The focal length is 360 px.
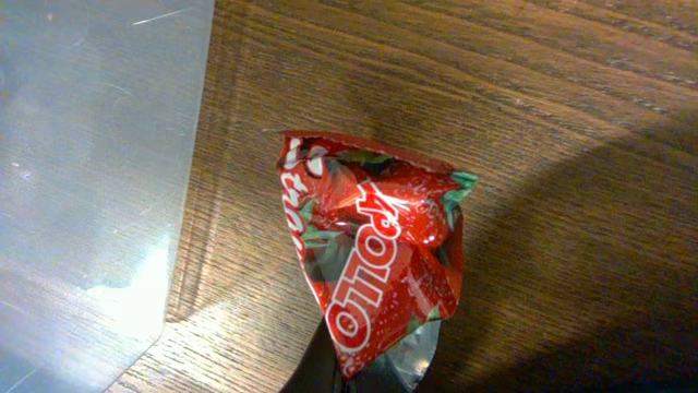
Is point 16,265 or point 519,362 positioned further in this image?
point 16,265

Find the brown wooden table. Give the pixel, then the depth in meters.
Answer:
[567,130], 0.091 meters

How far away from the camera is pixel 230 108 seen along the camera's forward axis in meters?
0.112

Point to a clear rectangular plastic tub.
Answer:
(88,164)

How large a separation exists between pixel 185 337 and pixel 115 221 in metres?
0.052

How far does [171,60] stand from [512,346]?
0.448 ft

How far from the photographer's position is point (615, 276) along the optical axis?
96 millimetres

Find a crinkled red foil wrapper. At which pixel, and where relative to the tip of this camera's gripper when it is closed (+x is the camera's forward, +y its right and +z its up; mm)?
(375, 262), offset (-24, 6, 21)

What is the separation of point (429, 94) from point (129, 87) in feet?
0.319

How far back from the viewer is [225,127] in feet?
0.372

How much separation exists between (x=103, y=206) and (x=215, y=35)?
0.077 metres

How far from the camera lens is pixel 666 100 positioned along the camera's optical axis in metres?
0.085

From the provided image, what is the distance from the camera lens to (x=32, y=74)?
0.406 feet

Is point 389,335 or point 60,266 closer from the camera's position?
point 389,335

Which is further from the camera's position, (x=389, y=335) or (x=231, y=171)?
(x=231, y=171)

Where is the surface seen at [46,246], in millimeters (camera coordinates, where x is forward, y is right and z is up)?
(143, -124, -20)

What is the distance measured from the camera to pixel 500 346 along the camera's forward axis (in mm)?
108

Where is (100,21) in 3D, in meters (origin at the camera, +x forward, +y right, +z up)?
(0.113, -0.080, 0.057)

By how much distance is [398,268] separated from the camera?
7.1 cm

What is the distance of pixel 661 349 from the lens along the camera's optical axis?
9.7 cm
